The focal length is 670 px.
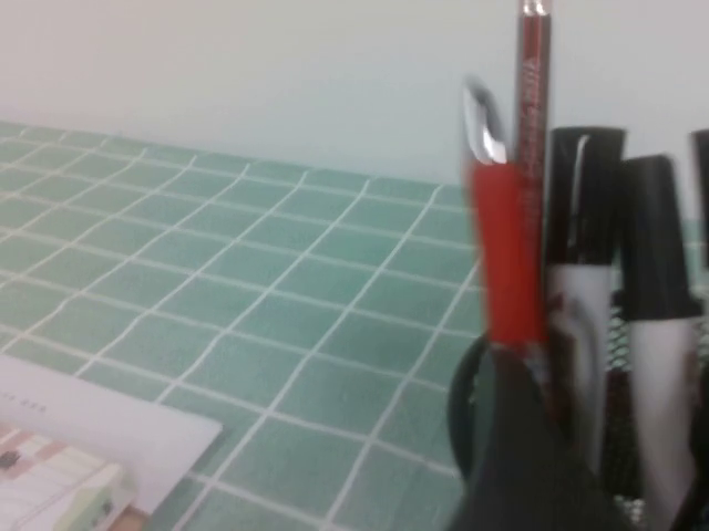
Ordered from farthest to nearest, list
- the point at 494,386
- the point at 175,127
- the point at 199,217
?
the point at 175,127 → the point at 199,217 → the point at 494,386

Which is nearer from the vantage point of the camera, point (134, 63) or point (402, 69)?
point (402, 69)

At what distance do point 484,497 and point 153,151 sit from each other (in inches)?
22.37

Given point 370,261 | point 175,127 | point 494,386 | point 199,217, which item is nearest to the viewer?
point 494,386

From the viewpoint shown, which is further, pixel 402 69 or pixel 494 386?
pixel 402 69

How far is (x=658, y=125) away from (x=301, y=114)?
9.55 inches

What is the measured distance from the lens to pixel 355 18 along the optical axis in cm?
43.9

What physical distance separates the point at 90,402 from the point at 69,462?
4.0 cm

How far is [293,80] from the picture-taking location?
19.17 inches

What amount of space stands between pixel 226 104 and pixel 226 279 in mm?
189

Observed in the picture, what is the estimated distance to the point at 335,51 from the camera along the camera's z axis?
1.508 feet

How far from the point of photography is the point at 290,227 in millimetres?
446

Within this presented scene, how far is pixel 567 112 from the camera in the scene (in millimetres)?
418

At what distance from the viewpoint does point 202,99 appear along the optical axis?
53.6 centimetres

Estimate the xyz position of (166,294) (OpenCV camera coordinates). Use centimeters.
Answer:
(-10.4, 1.3, 38.9)

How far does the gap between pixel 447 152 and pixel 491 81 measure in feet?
0.20

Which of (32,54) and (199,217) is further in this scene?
(32,54)

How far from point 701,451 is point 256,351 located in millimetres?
243

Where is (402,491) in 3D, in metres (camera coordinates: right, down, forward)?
(0.022, 0.083, 0.254)

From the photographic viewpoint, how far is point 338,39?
0.45 meters

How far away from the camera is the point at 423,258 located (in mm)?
398

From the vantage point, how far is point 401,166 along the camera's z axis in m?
0.49

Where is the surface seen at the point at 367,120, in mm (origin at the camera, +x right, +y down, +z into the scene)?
(15, -110, 479)
